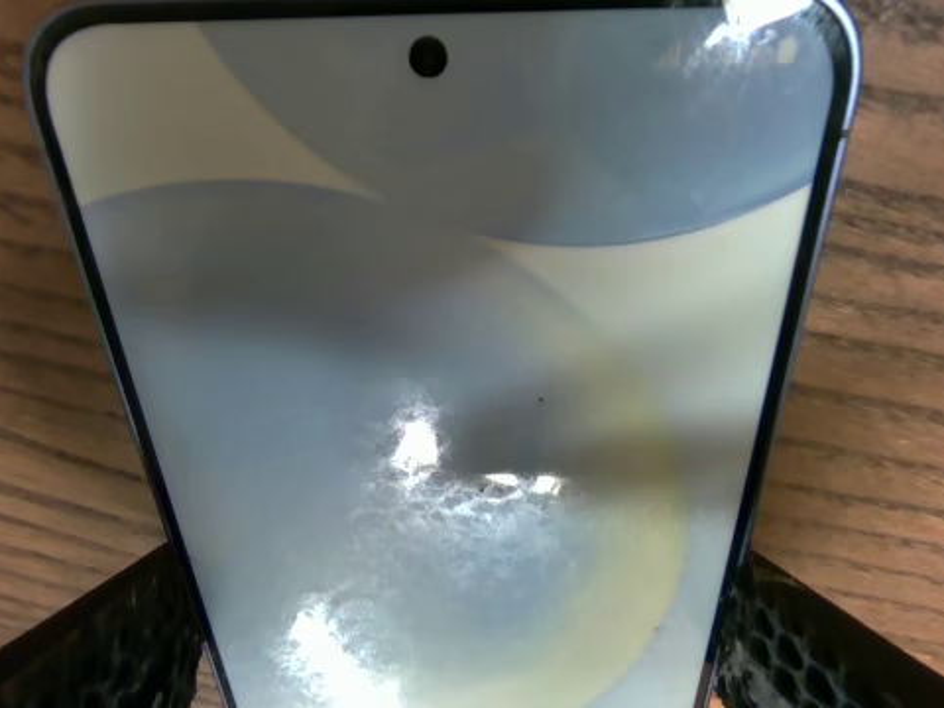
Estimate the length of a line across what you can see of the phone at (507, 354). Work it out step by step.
Physical size: about 7.6 cm
Edges: (111, 354), (791, 354)
Size in pixels = 791 - 111 = 680 px
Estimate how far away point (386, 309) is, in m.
0.068
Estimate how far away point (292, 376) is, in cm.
7.2
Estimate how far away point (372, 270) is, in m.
0.066
